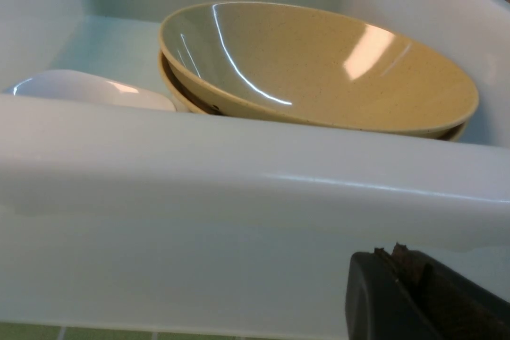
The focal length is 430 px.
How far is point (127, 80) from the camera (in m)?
0.45
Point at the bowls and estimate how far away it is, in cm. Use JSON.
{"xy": [324, 71], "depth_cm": 40.5}
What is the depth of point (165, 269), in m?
0.17
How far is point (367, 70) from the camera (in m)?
0.38
